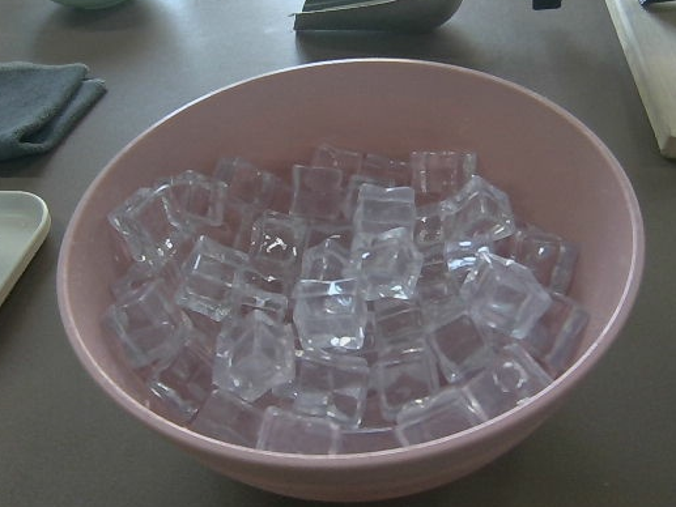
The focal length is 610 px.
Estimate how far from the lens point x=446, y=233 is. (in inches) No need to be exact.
10 inches
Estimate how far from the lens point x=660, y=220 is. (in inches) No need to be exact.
13 inches
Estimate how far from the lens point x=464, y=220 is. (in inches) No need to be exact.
10 inches
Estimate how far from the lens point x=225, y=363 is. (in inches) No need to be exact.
9 inches
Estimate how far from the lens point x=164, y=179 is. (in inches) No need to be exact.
10 inches
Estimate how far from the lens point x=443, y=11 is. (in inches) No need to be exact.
19 inches
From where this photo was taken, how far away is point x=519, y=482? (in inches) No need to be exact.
9 inches
